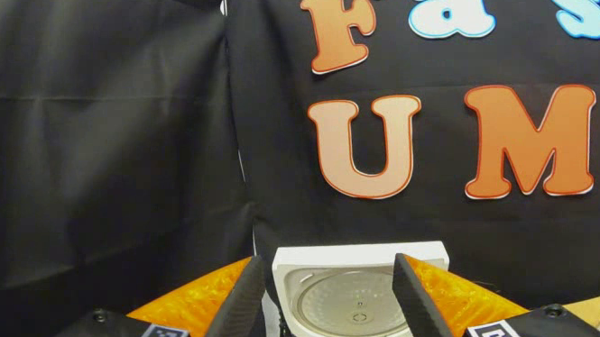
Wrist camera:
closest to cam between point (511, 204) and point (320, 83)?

Point (511, 204).

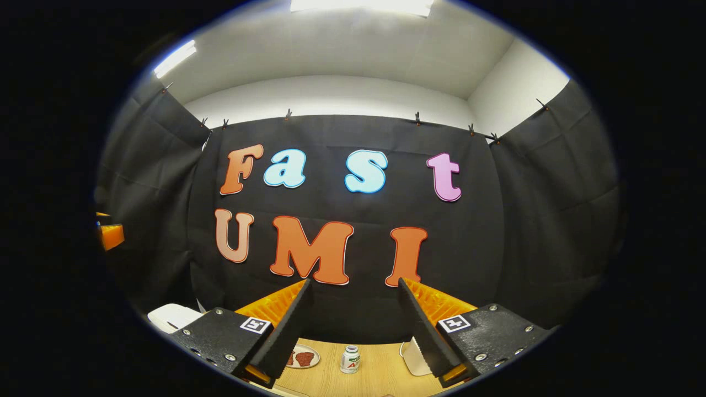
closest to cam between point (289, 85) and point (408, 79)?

Point (289, 85).

